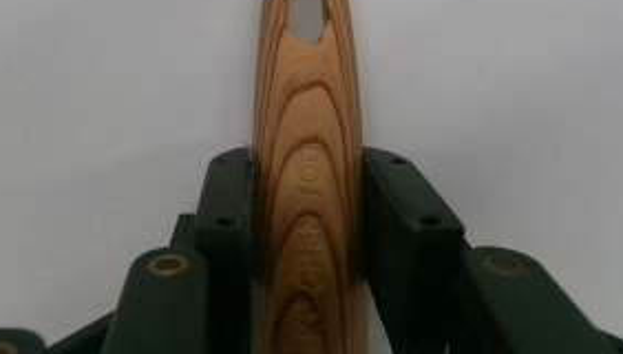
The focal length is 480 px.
<question>Need depth of the wooden handle @ column 308, row 118 from the camera. Answer in inches.</question>
<answer>The distance from the camera to the wooden handle @ column 308, row 118 is 3.5 inches.</answer>
<question>If you measured straight from the wooden handle @ column 308, row 118 to the spot at pixel column 191, row 38 with a ruler, what would you get in inches?</question>
<answer>Going straight from the wooden handle @ column 308, row 118 to the spot at pixel column 191, row 38 covers 1.6 inches.</answer>
<question>Please determine how far apart the spot at pixel column 16, row 122 and the spot at pixel column 301, row 51 are. Answer in inches.</question>
<answer>Going straight from the spot at pixel column 16, row 122 to the spot at pixel column 301, row 51 covers 2.7 inches.</answer>
<question>Now determine: the spot at pixel column 586, row 89 or the spot at pixel column 301, row 51, which is farther from the camera?</question>
<answer>As for the spot at pixel column 586, row 89 and the spot at pixel column 301, row 51, the farther away is the spot at pixel column 586, row 89.</answer>
